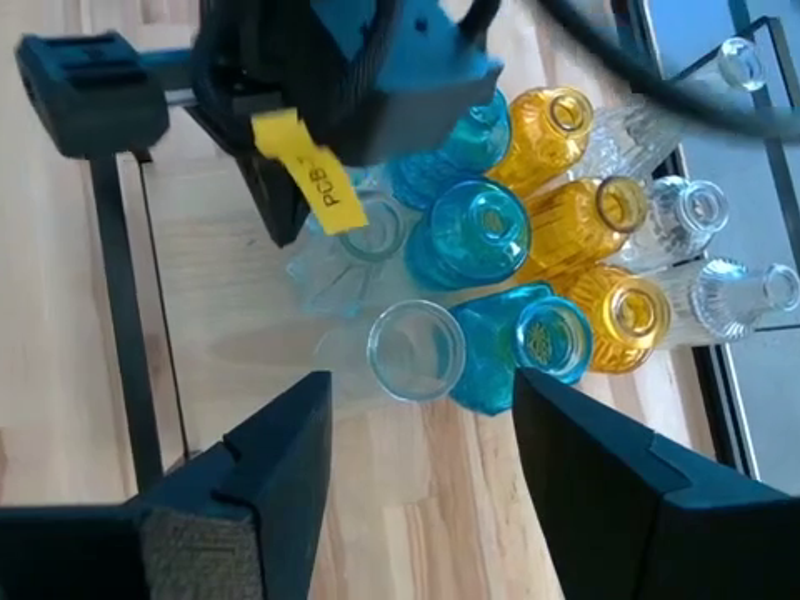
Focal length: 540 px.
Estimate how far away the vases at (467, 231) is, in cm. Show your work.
Actual size ≈ 6.5 cm
Edges: (467, 180), (467, 287)
Apparent size = 287 − 180 = 107 px
Distance = focal length × actual size / apparent size = 540 × 6.5 / 107 = 32.8 cm
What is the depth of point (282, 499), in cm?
6.8
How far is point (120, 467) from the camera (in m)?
0.378
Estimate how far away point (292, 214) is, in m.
0.252
